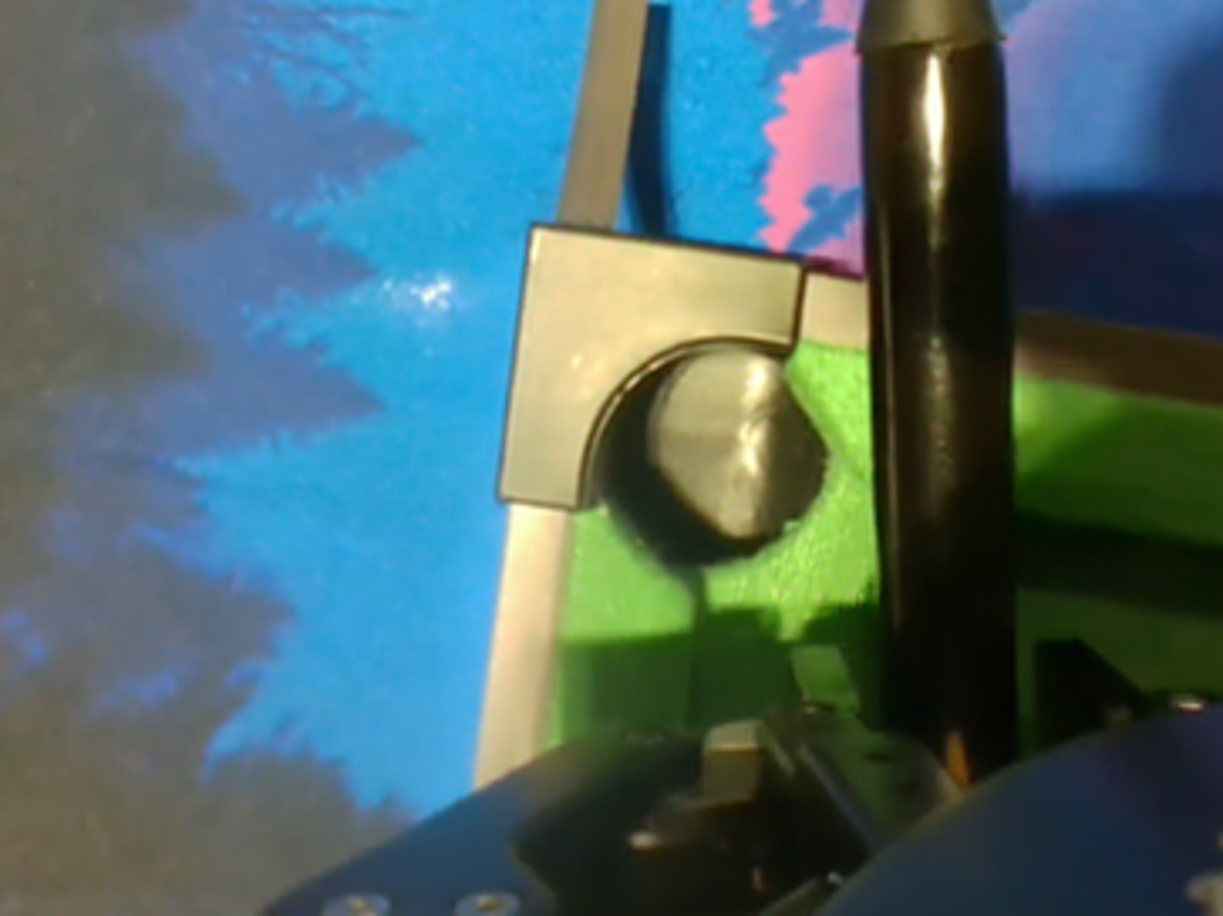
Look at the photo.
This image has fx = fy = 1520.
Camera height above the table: 282 millimeters
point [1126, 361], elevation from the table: 73 millimeters
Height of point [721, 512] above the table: 25 millimeters
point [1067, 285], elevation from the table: 0 millimeters
